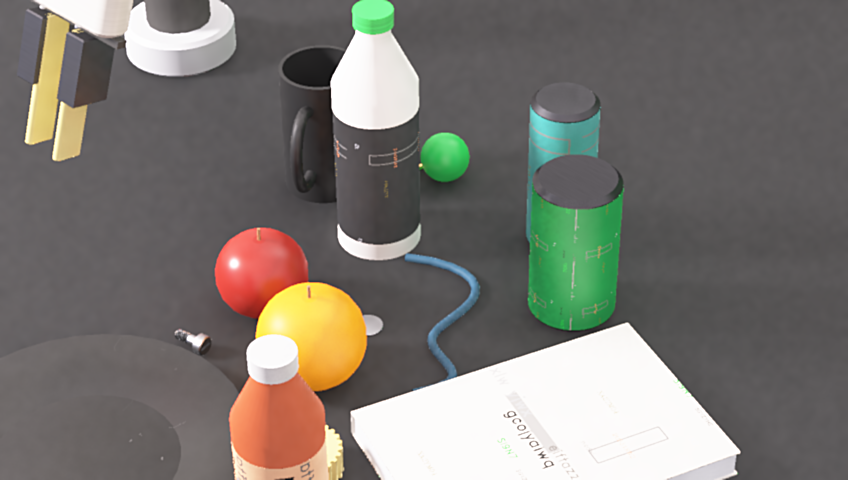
Query: Please report the distance between the lens and the can at [574, 242]. Measure in centimeters. Digits only.
Result: 131
Query: how far away is the book at [551, 421] from the spot at [553, 238]
Measure in centimeters. Digits only.
Result: 14
Query: Need depth of the bolt at [196, 342] from the camera. Measure in centimeters. Digits only.
Result: 134
Query: distance from camera to the book at [551, 421] (centimeters)? Digits only.
Result: 125
Query: how far away is the spot at [782, 283] from the camera in this shot
Measure in centimeters. Digits only.
Result: 141
